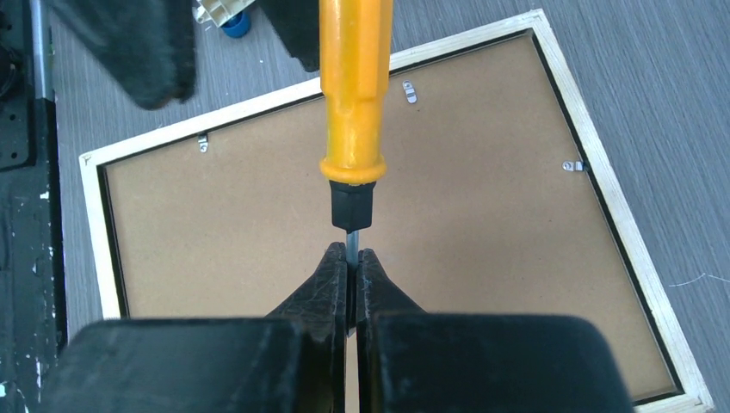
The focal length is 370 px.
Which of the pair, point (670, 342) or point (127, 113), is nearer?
point (670, 342)

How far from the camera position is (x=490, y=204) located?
30.7 centimetres

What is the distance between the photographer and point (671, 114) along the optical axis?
0.31 meters

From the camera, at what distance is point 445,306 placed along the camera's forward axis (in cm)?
29.8

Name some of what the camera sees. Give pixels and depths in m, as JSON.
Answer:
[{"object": "handle", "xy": [355, 86], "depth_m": 0.087}]

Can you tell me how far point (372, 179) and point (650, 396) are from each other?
0.32 meters

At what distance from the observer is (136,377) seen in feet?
0.10

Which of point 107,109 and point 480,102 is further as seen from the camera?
point 107,109

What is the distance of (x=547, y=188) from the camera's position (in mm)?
304

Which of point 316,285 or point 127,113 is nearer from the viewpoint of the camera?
point 316,285

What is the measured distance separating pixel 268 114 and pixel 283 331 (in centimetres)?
33.0

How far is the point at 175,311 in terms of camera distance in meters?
0.32

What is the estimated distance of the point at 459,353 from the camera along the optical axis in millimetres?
32

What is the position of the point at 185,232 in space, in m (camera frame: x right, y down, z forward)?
(-0.155, 0.019, 0.329)

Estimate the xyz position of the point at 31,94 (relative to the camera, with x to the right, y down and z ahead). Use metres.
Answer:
(-0.332, -0.118, 0.371)

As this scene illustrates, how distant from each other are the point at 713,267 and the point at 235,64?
44.7 cm

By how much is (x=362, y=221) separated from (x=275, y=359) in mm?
76

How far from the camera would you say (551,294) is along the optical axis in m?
0.29
